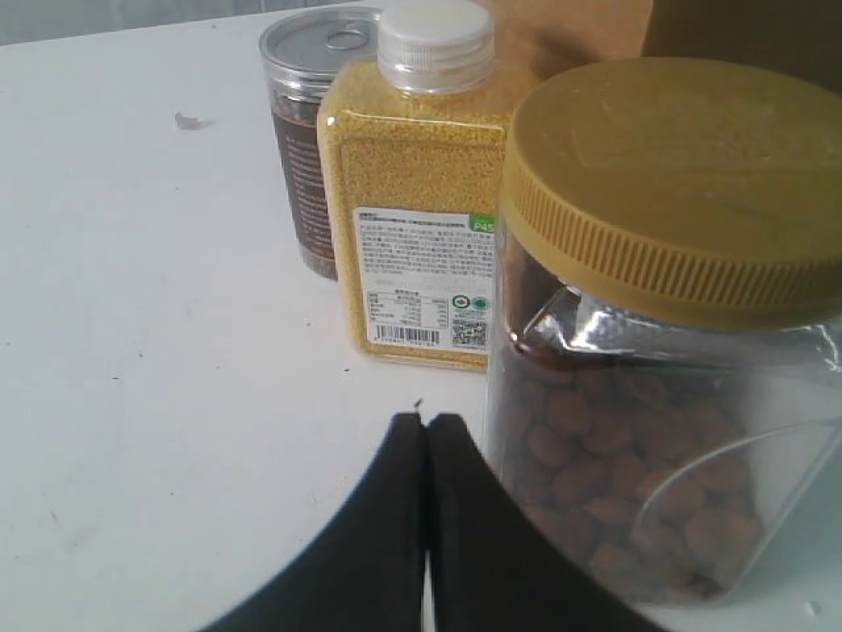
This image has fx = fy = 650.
> Setting something down next to the cap at (437, 42) but not between the cap at (437, 42) and the jar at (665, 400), which side of the cap at (437, 42) should it go, right or left?
(A) right
(B) left
B
> If this photo were flipped vertically, which side would the jar be on, right or left?
(A) left
(B) right
B
